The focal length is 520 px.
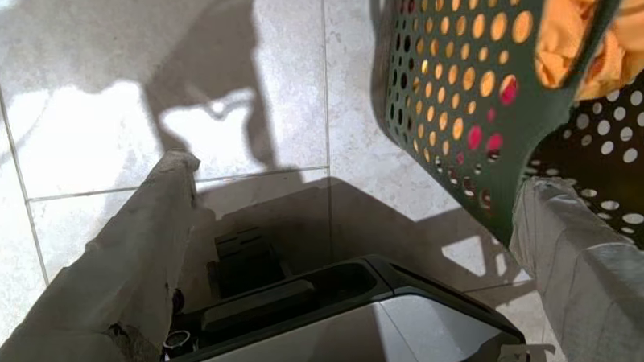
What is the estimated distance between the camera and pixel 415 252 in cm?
73.6

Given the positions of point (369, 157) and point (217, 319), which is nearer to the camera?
point (217, 319)

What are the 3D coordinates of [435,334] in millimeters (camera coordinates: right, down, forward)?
(97, 131, 437)

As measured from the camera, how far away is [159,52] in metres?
0.59

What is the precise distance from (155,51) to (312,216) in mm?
277

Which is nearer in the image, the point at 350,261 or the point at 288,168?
the point at 350,261

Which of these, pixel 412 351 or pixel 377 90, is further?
pixel 377 90

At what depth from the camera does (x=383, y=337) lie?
1.388 ft

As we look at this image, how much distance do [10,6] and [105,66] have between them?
10.5cm

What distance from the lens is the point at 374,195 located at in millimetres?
705

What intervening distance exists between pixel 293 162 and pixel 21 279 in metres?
0.35

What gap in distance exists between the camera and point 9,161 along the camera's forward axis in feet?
1.84

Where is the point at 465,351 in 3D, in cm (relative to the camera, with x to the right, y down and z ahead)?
(12.6, 15.0, 45.0)

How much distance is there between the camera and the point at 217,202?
2.114 feet

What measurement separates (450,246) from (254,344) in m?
0.44

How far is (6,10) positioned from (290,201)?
374 millimetres

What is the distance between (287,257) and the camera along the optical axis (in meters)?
0.68

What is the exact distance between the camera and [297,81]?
0.65 m

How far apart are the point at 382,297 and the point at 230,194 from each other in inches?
11.58

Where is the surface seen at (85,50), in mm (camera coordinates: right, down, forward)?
(-256, -141, 566)

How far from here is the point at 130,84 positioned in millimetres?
587
